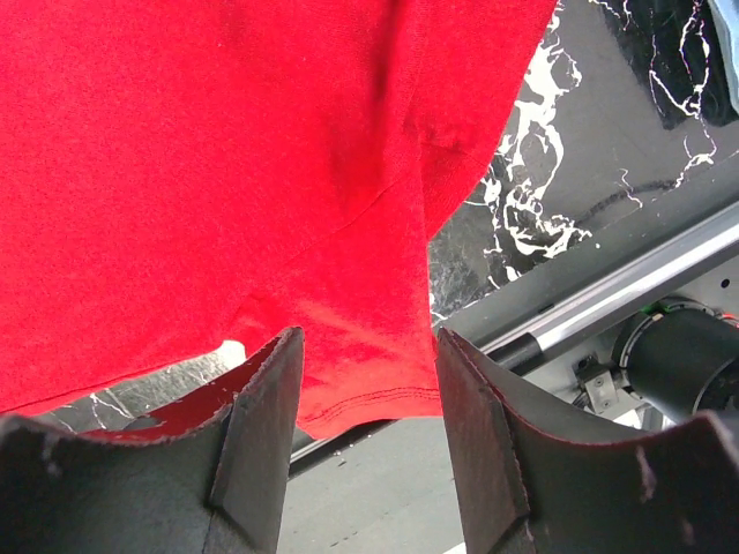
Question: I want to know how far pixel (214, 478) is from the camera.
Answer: about 6.8 centimetres

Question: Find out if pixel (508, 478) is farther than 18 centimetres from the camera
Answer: no

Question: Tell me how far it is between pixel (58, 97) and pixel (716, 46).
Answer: about 31.9 centimetres

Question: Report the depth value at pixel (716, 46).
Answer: about 23.4 centimetres

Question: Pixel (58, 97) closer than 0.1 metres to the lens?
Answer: no

